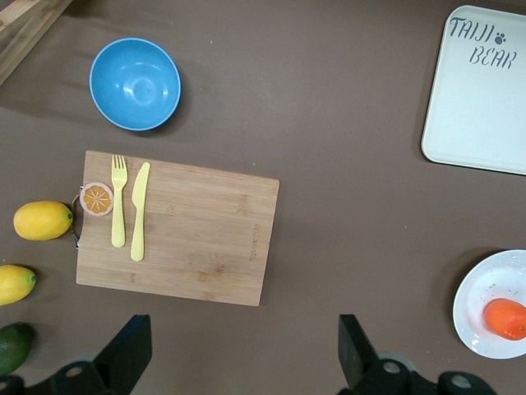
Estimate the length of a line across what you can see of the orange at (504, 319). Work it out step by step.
Actual size: about 7.2 cm
Opposite edges: (504, 299), (504, 338)
Size in pixels = 338 - 299 = 39 px
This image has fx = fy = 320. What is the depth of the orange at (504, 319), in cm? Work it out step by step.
Depth = focal length * actual size / size in pixels = 320 * 7.2 / 39 = 59.1 cm
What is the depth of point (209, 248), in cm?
56.6
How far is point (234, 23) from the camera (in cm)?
52.3
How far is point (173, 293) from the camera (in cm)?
57.5
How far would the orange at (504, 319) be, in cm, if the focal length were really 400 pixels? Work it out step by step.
Depth = focal length * actual size / size in pixels = 400 * 7.2 / 39 = 73.8 cm
